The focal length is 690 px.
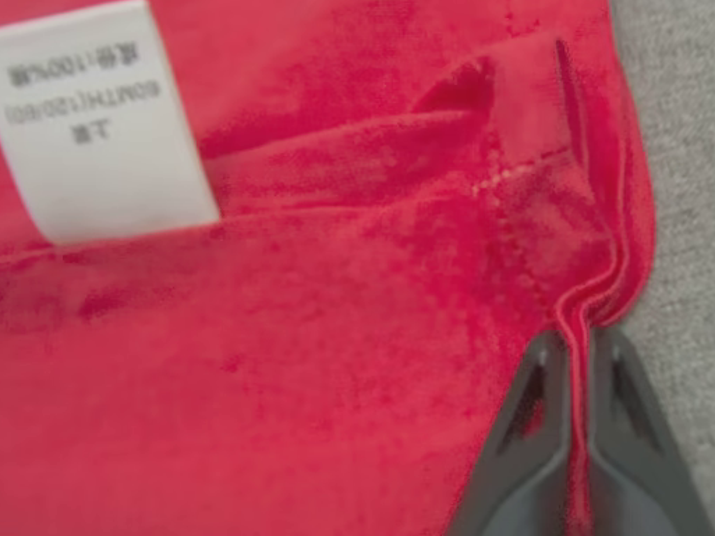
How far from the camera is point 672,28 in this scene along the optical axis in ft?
0.351

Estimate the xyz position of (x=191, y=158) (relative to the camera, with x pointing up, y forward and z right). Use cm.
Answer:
(1.6, 11.2, -2.3)

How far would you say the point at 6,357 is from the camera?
0.421ft

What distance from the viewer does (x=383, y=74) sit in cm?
11.9

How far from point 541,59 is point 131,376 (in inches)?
3.10

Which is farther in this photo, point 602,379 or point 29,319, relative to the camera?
point 29,319

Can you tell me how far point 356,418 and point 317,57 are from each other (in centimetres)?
6.1

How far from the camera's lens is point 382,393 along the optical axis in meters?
0.100

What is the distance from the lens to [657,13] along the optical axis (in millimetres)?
110

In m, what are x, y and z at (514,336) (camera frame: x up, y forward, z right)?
(-0.010, 0.094, 0.021)

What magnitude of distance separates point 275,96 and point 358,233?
3.1cm

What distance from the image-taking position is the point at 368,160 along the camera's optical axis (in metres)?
0.111

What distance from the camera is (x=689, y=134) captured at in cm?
9.6

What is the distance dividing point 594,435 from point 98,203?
82 millimetres

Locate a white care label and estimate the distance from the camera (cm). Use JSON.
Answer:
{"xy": [87, 119], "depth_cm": 11.0}

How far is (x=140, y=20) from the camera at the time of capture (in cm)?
10.4

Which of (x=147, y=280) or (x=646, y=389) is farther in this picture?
(x=147, y=280)
